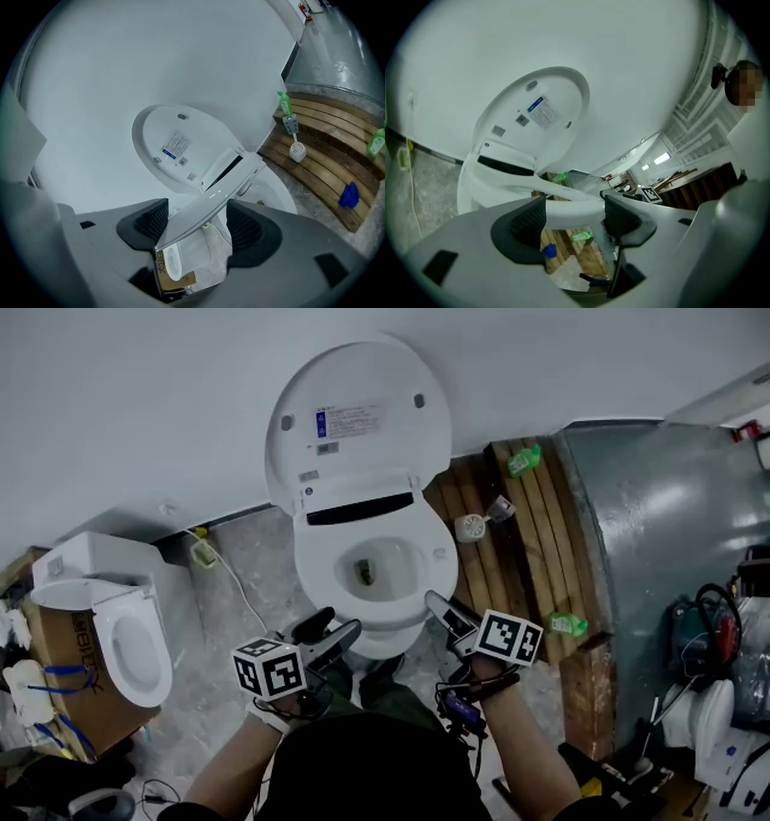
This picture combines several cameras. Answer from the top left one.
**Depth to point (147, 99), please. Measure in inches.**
16.1 inches

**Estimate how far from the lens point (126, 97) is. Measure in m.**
0.376 metres

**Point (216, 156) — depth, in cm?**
51.1 centimetres

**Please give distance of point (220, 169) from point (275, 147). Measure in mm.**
607 millimetres

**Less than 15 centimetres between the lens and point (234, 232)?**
Yes

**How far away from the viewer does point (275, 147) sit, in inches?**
25.2 inches

